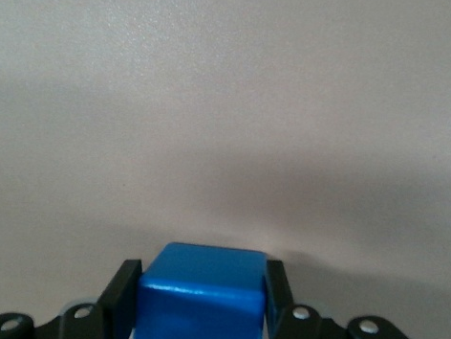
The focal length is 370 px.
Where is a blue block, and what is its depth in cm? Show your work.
Pixel: (201, 300)
Opposite edges: (138, 307), (263, 316)
Size in the image = sqrt((263 - 138)^2 + (316 - 307)^2) = 125 px
Physical size ≈ 4.6 cm
Distance = focal length * physical size / size in the image = 370 * 4.6 / 125 = 13.6 cm
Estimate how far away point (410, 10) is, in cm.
16.6
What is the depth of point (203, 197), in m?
0.18
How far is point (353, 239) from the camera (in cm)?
17.7
